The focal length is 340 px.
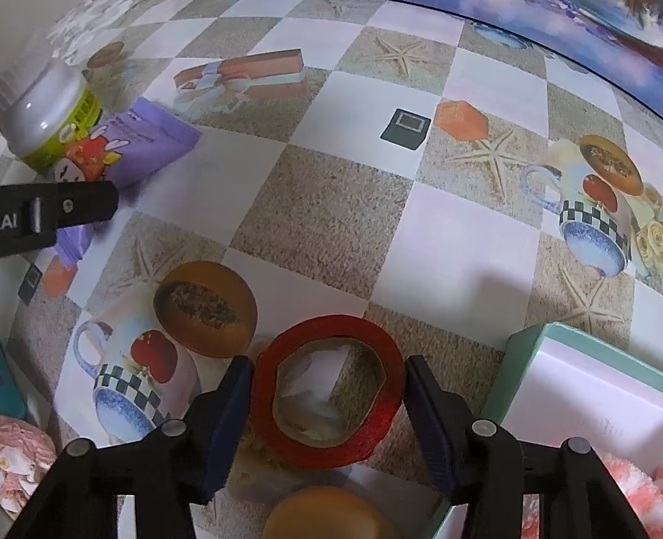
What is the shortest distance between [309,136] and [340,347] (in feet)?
0.343

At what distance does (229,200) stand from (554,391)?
0.169 m

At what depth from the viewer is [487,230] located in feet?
0.457

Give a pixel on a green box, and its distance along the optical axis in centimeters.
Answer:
[528, 354], 9.3 centimeters

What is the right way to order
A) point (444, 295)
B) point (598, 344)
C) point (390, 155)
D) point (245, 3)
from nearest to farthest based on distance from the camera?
point (598, 344)
point (444, 295)
point (390, 155)
point (245, 3)

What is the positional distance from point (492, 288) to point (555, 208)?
0.059 metres

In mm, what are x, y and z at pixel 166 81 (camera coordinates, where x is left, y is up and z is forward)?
(117, 134, 194)

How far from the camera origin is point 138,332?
136 millimetres

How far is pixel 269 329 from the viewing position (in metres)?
0.133

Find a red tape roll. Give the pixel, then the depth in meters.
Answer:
(330, 393), 0.124 meters

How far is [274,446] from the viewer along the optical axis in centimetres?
10.1

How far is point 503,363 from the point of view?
117 mm

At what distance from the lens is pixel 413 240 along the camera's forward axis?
0.140 metres

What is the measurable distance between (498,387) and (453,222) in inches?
2.85

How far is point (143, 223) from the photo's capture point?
15.5cm

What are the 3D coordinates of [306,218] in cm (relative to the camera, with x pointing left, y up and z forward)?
(1.1, 2.2, 14.8)

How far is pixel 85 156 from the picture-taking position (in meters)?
0.124

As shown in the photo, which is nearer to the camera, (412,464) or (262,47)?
(412,464)
